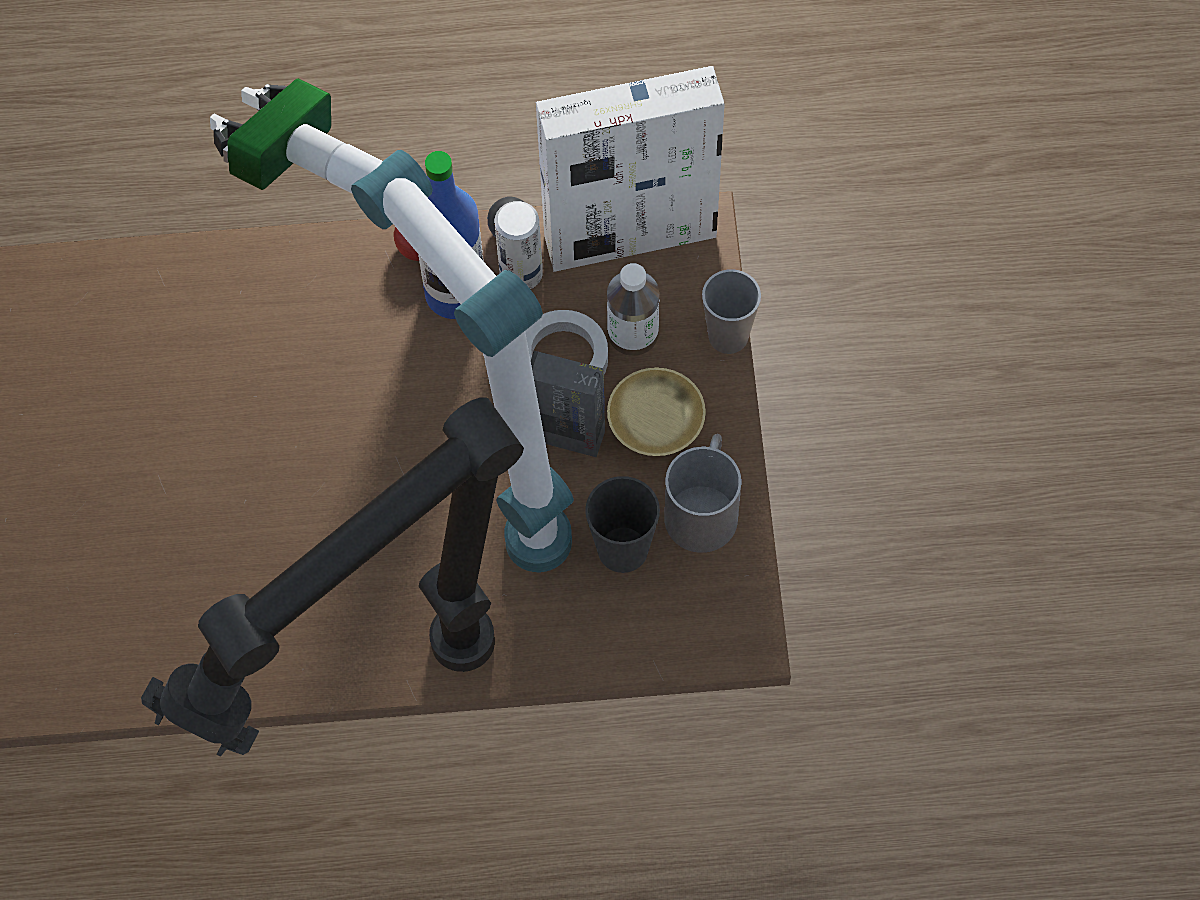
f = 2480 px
Give me the range from the camera to the cup @ <730, 309>.
A: 10 ft
B: 20 ft
A
Compute the depth of the can @ <519, 242> in camera coordinates.
A: 14 ft
B: 10 ft
B
How far away from the viewer does pixel <814, 233> sit?
A: 13 ft
B: 26 ft
A
